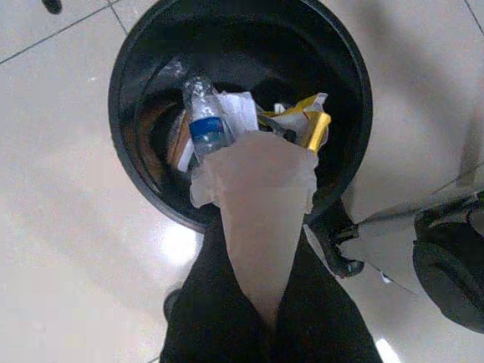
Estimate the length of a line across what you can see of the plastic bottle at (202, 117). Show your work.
Actual size ≈ 4.6 cm
Edges: (191, 121), (222, 111)
Size in the image = √((222 − 191)² + (121 − 111)²) = 33 px
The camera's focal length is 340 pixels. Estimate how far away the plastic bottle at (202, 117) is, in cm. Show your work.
Distance = focal length × actual size / size in the image = 340 × 4.6 / 33 = 47.4 cm
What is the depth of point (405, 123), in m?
0.588
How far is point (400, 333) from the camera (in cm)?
57.0
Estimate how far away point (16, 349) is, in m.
0.564
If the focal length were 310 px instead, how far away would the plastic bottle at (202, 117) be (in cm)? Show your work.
Distance = focal length × actual size / size in the image = 310 × 4.6 / 33 = 43.2 cm
